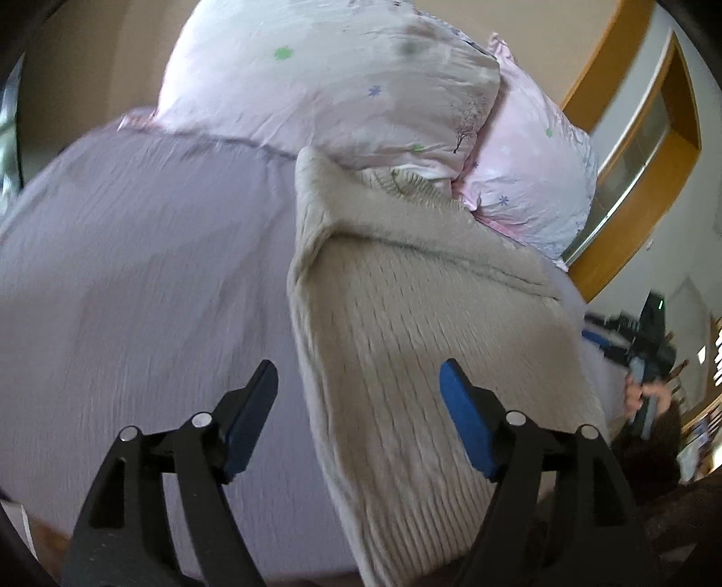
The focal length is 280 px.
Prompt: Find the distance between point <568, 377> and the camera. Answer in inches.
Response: 11.6 inches

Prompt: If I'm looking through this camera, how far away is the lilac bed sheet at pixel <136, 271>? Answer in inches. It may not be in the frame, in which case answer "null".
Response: 5.7 inches

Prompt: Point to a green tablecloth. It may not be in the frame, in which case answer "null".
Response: null

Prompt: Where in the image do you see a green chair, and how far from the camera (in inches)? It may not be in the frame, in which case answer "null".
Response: null

